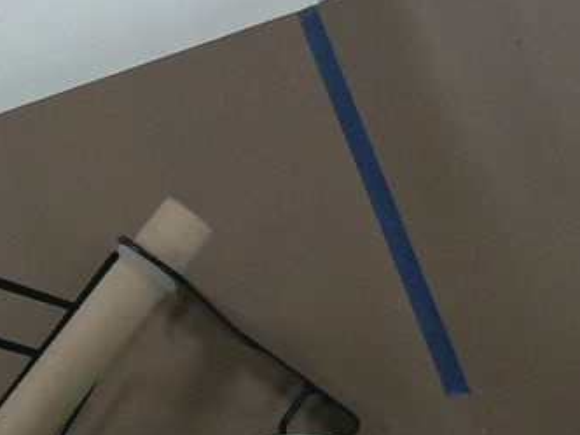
What is the depth value of the spot at pixel (524, 2)? Round it.
40 centimetres
From the camera's point of view, is the spot at pixel (41, 131) or the spot at pixel (194, 9) farther away?
the spot at pixel (194, 9)
Straight-line distance, the spot at pixel (194, 9) to the spot at pixel (41, 131)? Round it.
17 centimetres
Estimate, in the real 3D scene, the distance from the spot at pixel (313, 241) to the spot at pixel (483, 56). Round it.
12 centimetres
